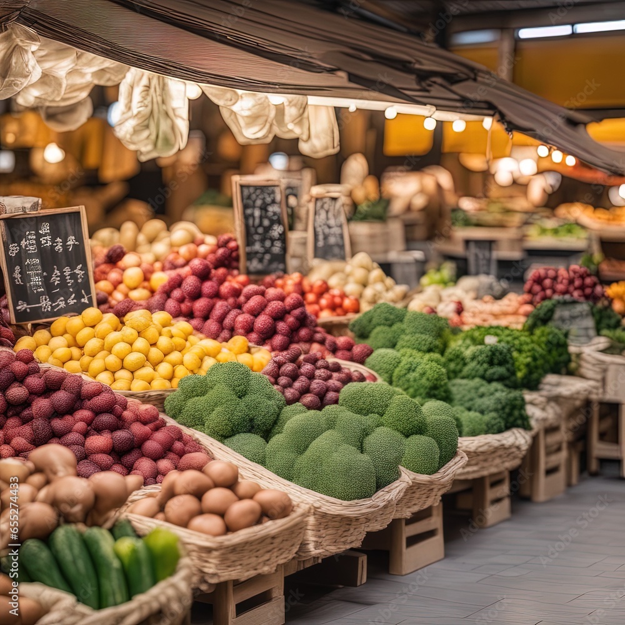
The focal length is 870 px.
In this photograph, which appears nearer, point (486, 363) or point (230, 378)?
point (230, 378)

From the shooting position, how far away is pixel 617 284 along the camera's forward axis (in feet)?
24.7

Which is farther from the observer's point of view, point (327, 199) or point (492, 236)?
point (492, 236)

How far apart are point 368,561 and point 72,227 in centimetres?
229

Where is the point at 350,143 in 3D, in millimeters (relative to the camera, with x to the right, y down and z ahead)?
(456, -2005, 10281)

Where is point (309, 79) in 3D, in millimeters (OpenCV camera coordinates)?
(-15, -1206, 4477)

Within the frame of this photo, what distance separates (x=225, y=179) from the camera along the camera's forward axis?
1025 cm

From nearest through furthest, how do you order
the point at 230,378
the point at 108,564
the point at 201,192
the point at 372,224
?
the point at 108,564 → the point at 230,378 → the point at 372,224 → the point at 201,192

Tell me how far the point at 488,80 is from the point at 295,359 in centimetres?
294

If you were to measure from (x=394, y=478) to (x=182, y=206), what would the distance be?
22.1 feet

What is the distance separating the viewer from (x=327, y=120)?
18.7 ft

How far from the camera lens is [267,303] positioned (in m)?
4.87

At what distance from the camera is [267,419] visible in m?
3.79

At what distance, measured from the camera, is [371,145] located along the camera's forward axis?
10.5 metres

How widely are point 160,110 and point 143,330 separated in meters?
1.39

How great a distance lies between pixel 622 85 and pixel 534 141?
110 cm

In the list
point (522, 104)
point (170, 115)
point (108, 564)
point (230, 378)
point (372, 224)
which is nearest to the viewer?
point (108, 564)

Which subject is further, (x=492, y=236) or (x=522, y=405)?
(x=492, y=236)

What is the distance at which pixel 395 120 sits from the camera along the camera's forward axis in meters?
9.23

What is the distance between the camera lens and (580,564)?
4352 millimetres

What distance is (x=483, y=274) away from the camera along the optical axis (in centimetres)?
880

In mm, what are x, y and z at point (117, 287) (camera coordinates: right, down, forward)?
(-1134, -143, 5031)

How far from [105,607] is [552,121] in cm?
507
